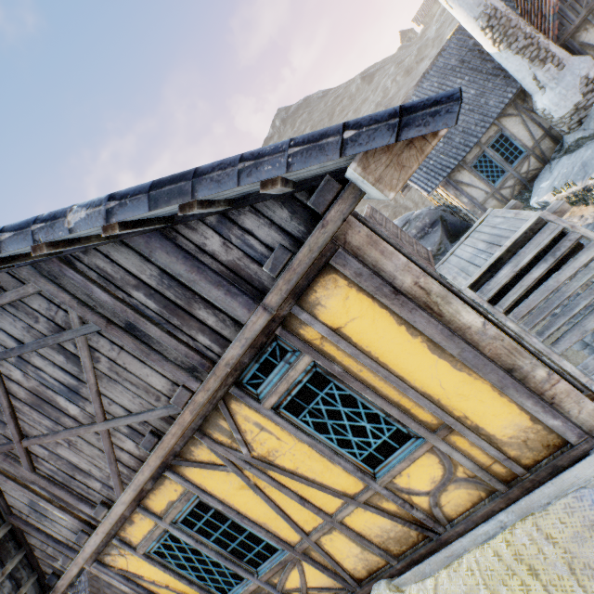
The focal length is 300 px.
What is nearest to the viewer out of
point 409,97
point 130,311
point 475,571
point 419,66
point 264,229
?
point 264,229

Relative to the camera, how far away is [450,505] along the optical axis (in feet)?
9.92

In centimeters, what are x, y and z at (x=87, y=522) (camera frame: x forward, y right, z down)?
(341, -240, 259)

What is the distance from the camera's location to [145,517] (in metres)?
3.67

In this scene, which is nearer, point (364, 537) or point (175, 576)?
point (364, 537)

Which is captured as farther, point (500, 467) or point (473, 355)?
point (500, 467)

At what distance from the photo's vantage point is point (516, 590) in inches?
91.0

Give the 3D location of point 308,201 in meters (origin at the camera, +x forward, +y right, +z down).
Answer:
(1.97, 0.08, -0.63)

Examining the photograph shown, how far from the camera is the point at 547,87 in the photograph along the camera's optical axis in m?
9.88

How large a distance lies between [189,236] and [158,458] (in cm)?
221

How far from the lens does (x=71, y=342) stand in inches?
104

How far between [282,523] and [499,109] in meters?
14.1

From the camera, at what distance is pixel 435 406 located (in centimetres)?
265

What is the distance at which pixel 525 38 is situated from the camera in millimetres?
9414

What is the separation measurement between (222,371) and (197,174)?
1622 millimetres

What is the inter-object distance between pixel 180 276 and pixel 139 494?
2915 mm

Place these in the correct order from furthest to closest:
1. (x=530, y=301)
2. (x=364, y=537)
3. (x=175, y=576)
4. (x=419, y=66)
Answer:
(x=419, y=66) → (x=530, y=301) → (x=175, y=576) → (x=364, y=537)

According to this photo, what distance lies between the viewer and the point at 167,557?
387 cm

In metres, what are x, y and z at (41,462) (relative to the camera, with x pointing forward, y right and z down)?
(3.20, -2.76, 1.79)

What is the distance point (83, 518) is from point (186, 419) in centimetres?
216

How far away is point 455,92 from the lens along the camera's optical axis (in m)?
1.21

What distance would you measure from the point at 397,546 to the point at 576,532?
5.79 feet

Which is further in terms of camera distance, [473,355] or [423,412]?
[423,412]
